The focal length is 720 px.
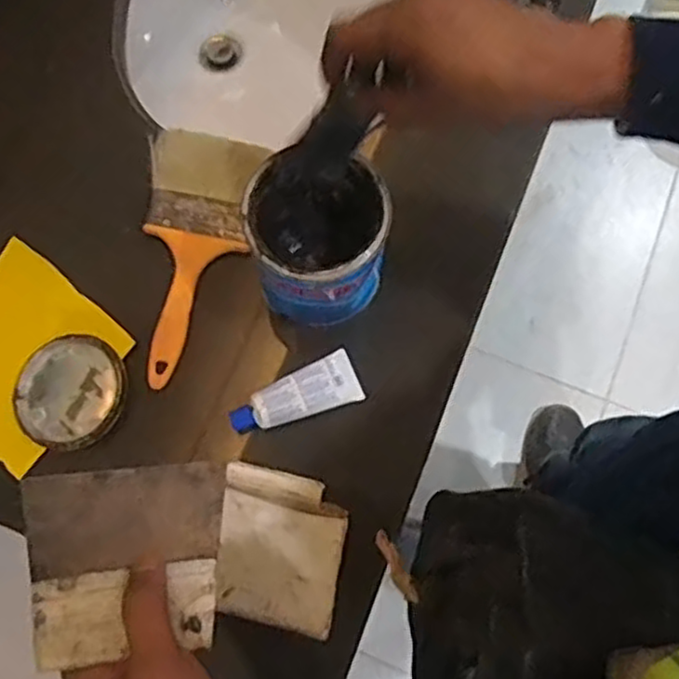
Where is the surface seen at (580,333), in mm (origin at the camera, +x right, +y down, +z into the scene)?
(497, -13, 1491)

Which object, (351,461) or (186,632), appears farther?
(351,461)

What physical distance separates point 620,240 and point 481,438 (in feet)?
1.72

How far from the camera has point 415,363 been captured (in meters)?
0.62

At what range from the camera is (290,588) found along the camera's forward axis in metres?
0.56

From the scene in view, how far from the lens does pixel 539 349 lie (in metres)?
1.48

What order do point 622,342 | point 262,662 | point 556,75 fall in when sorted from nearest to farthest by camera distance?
point 556,75 → point 262,662 → point 622,342

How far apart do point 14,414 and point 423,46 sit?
1.456 ft

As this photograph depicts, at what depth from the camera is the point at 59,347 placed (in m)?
0.61

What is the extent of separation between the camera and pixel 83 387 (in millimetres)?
596

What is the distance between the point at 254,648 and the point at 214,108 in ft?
2.03

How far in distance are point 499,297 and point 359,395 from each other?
94.7 cm

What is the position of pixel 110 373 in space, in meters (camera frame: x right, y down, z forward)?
(-0.192, 0.028, 0.598)

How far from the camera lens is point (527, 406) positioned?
1.44 metres

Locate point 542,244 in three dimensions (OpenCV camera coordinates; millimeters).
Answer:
(427, -201, 1511)

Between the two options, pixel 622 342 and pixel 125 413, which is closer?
pixel 125 413

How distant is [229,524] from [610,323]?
115.1cm

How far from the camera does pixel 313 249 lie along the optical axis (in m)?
0.61

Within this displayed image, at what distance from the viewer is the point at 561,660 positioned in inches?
10.81

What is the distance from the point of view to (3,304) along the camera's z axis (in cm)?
61.7

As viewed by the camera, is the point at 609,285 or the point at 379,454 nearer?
the point at 379,454

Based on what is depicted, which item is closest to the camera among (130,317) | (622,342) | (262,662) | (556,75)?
(556,75)

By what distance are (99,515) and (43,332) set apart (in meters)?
0.28
